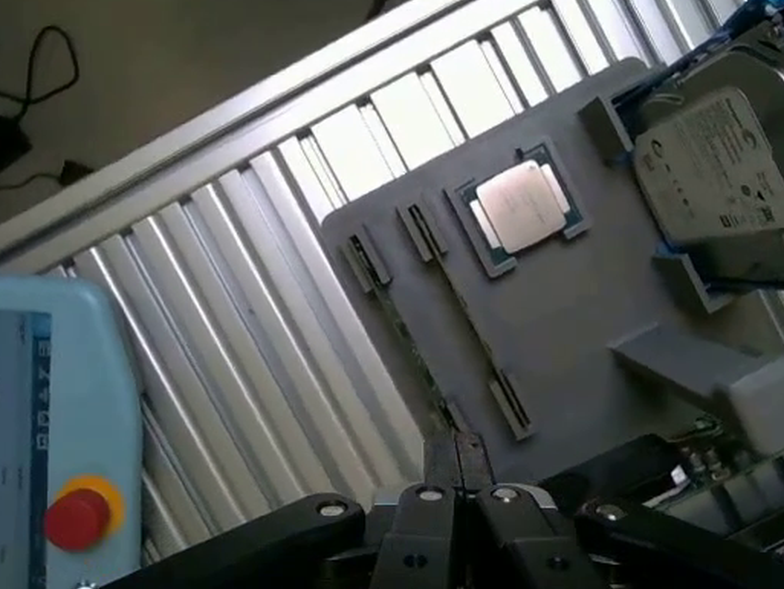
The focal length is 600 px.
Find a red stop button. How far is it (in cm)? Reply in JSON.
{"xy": [77, 519], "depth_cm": 30.5}
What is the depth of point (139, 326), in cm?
35.9
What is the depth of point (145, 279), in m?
0.359
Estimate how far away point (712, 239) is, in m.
0.290
